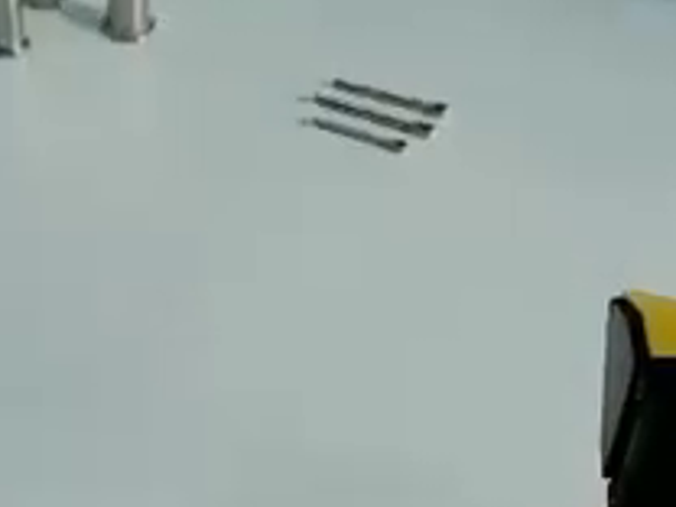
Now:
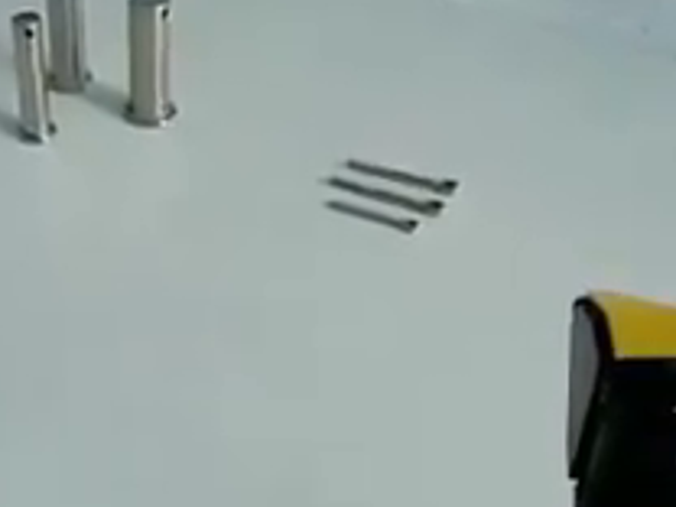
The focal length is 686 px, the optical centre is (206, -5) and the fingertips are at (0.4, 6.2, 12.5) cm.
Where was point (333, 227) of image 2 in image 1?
[316, 147]
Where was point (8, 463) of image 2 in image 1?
out of view
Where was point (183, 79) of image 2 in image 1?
out of view
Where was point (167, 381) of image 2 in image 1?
[141, 305]
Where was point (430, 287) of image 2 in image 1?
[417, 216]
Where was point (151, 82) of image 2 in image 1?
out of view
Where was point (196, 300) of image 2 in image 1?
[172, 219]
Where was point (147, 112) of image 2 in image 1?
[125, 26]
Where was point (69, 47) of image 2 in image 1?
out of view
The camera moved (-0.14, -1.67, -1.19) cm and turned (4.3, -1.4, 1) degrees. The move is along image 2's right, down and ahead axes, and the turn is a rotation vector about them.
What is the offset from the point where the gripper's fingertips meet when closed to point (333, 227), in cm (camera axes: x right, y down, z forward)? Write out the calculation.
Same point in image 1: (316, 147)
Lens distortion: too large to triangulate
Depth by eye ≈ 26.8 cm
Right of the camera ≈ 5.2 cm
Down from the camera ≈ 9.6 cm
From the fingertips = (right, down, depth) − fingertips = (5.2, 9.6, 26.8) − (0.4, 6.2, 12.5) = (4.8, 3.4, 14.3) cm
Would closing now pinch that exact spot? no
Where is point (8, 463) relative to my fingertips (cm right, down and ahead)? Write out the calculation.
Same point in image 1: out of view, so can't triangulate
Depth by eye ≈ 15.8 cm
Right of the camera ≈ -5.7 cm
Down from the camera ≈ 13.5 cm
From the fingertips = (right, down, depth) − fingertips = (-5.7, 13.5, 15.8) − (0.4, 6.2, 12.5) = (-6.1, 7.3, 3.3) cm
Would closing now pinch that exact spot? no
